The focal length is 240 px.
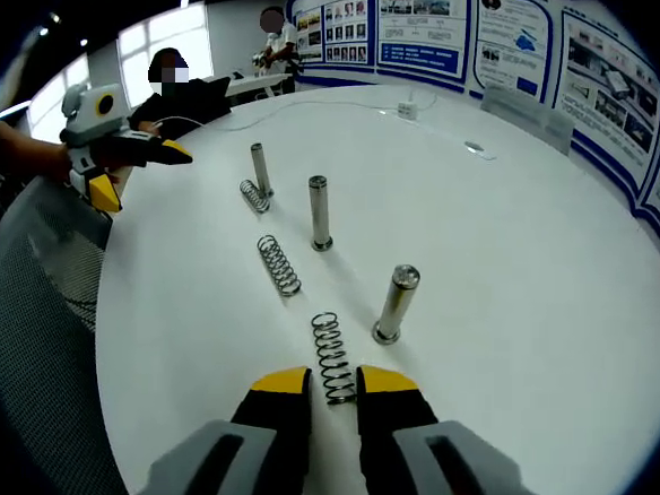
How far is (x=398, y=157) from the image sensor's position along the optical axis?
30.1 centimetres

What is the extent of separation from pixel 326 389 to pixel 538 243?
0.25 meters

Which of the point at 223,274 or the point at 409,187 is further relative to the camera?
the point at 409,187

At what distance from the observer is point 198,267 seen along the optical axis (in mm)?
177

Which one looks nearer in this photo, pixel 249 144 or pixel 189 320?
pixel 189 320

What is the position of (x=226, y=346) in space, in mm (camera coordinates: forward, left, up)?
(130, 65, -61)

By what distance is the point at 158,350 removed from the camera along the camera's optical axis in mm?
124

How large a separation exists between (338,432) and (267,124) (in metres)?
0.51

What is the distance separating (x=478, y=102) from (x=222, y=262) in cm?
234.0

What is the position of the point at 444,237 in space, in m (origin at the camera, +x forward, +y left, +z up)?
(0.191, -0.100, 0.009)

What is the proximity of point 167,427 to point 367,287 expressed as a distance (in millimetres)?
166

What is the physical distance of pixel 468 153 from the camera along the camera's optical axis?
33.3cm

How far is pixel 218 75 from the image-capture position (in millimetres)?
3113

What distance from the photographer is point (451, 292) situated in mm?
152

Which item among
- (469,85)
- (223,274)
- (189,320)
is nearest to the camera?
(189,320)

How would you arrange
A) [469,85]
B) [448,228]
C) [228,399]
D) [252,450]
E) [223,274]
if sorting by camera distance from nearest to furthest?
1. [252,450]
2. [228,399]
3. [223,274]
4. [448,228]
5. [469,85]

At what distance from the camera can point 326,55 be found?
2.79m

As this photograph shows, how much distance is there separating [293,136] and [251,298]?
12.42 inches

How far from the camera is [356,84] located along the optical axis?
2690 mm

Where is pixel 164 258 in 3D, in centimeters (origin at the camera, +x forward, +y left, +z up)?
(18.6, 15.6, -0.9)

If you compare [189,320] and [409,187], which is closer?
[189,320]

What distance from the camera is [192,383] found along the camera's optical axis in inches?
4.35

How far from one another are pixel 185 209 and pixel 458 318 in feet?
0.94
